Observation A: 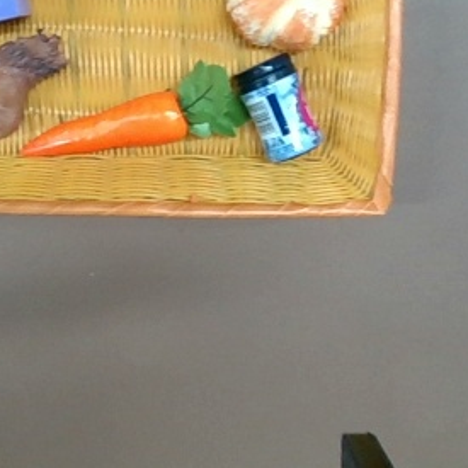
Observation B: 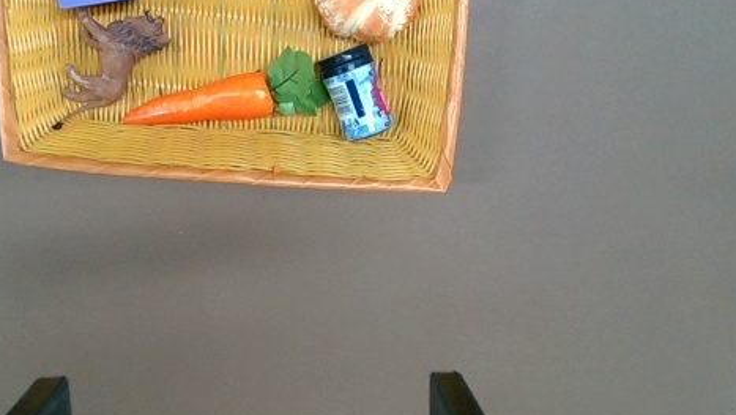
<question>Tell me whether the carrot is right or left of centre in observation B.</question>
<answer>left</answer>
